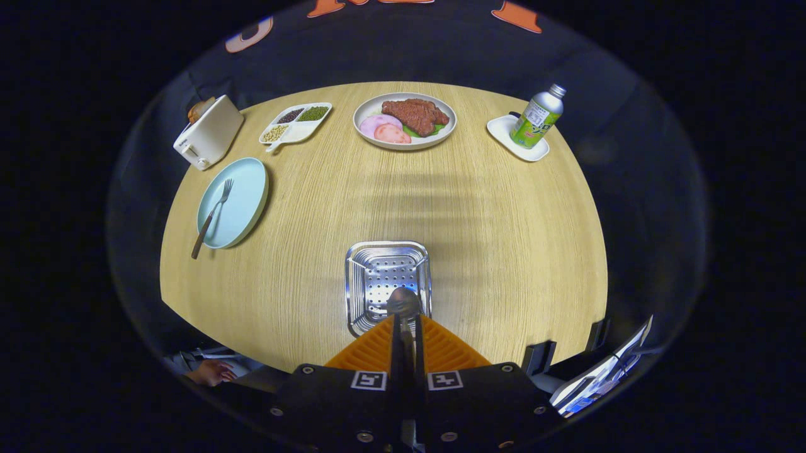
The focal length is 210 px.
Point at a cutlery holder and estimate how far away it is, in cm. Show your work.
Position in the image: (387, 277)
Endpoints: (345, 290), (431, 286)
Size in the image = sqrt((431 - 345)^2 + (290 - 286)^2) = 86 px
True size: about 11.2 cm
Distance from the camera = focal length * true size / size in the image = 210 * 11.2 / 86 = 27.3 cm
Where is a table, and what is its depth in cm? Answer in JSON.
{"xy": [504, 251], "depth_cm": 28.6}
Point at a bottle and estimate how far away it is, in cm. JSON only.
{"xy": [536, 116], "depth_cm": 25.9}
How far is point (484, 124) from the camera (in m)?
0.373
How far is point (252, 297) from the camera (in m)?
0.255
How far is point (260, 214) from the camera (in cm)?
29.7
